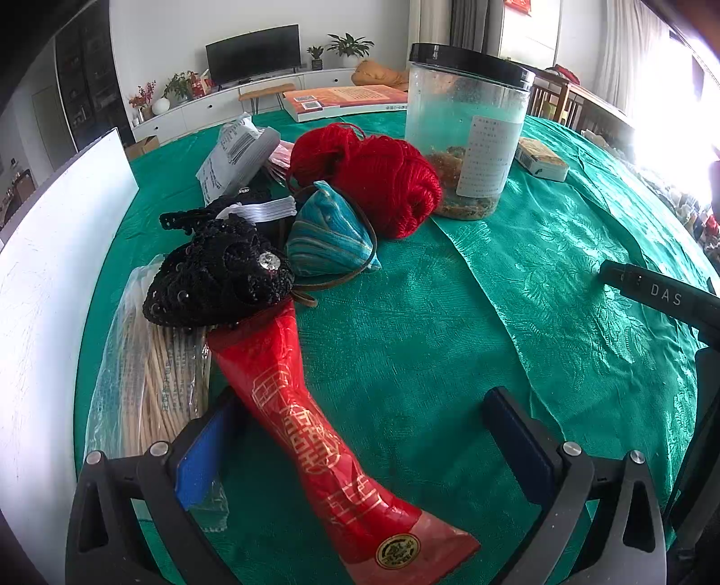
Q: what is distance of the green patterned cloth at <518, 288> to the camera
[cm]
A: 14.2 centimeters
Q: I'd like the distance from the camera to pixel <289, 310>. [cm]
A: 10.3 centimeters
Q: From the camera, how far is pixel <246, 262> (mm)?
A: 94 millimeters
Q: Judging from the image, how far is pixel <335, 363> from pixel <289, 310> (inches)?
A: 1.3 inches
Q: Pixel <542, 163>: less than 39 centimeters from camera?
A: Yes
